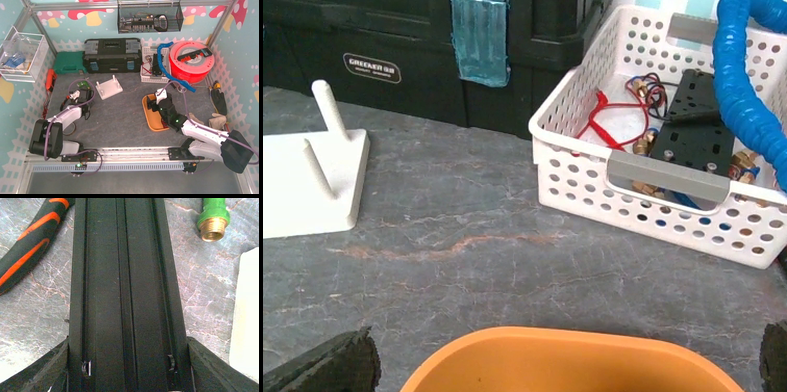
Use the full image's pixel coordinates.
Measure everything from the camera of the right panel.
[request] Figure out the three-component gripper-frame offset to the blue hose near x=744, y=111. (in centimeters)
[reply] 12.6 centimetres right, 0.8 centimetres up and 20.7 centimetres forward from the fingertips.
[request] how far is the orange tray near x=484, y=366 off the gripper centerline, left or right? (in centimeters)
[reply] I'd say 3.7 centimetres left.
